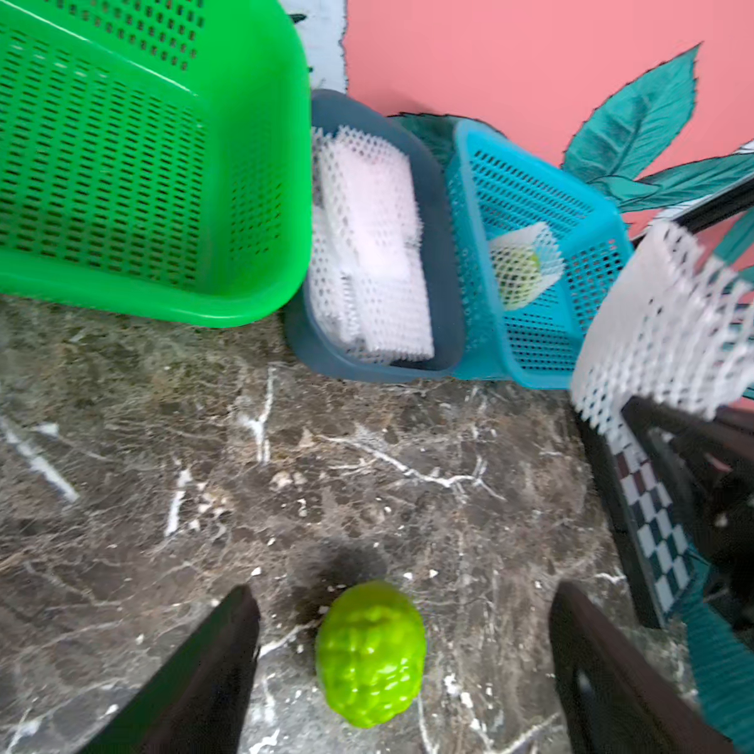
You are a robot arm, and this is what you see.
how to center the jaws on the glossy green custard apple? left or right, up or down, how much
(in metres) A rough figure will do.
left 0.02, down 0.17

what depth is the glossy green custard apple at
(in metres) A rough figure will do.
0.26

